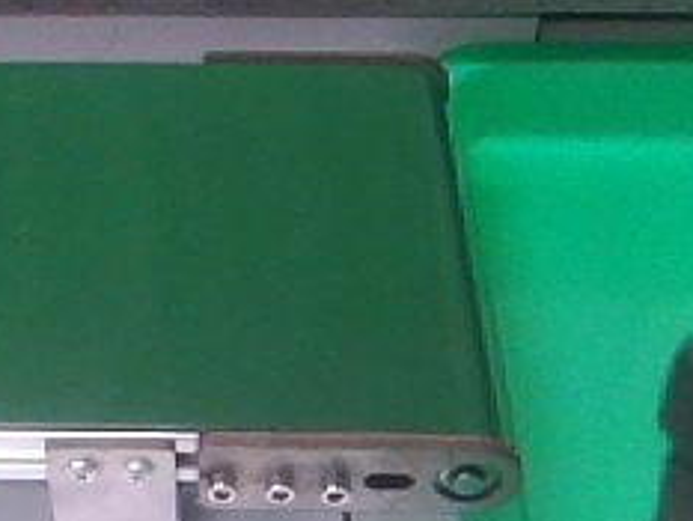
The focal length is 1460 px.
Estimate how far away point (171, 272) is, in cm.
41.5
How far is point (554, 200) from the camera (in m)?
0.528
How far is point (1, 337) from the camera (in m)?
0.398
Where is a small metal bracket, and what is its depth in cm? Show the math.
Location: (114, 486)
Edges: (55, 515), (176, 515)
Span in pixels = 176 - 55 = 121 px
Real span ~ 3.3 cm
Depth = focal length * real span / span in pixels = 1460 * 3.3 / 121 = 39.8 cm
